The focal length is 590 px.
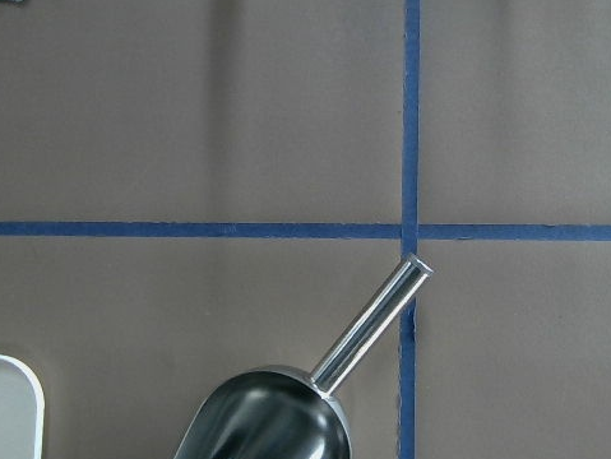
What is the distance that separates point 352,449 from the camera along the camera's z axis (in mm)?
376

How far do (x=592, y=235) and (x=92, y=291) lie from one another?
13.13 inches

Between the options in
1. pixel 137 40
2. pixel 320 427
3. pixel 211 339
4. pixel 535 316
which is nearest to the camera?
pixel 320 427

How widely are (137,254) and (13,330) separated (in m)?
0.102

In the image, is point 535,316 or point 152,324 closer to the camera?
point 535,316

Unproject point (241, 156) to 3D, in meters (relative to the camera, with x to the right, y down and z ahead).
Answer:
(-0.043, -0.050, 0.405)

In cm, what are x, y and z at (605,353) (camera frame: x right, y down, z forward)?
(18.9, 7.8, 36.1)

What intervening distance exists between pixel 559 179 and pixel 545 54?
8.3 centimetres

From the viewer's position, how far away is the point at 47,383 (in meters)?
0.407

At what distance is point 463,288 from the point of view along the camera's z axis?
0.377 meters

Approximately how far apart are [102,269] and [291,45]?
20.1 cm

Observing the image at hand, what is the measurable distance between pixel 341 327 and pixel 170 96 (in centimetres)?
19.7

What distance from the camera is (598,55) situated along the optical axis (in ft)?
1.247

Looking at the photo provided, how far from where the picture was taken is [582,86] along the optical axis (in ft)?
1.246

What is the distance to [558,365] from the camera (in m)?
0.364

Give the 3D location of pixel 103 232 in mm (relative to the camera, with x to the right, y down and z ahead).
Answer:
(-138, 2, 413)

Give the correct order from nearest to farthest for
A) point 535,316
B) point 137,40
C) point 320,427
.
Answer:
point 320,427, point 535,316, point 137,40

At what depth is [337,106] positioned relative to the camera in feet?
1.312

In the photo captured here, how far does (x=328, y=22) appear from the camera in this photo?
407 mm

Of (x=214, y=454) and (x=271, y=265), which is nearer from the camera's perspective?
(x=214, y=454)

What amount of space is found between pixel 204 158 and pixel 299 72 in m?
0.087

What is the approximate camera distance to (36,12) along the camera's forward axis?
1.431 ft
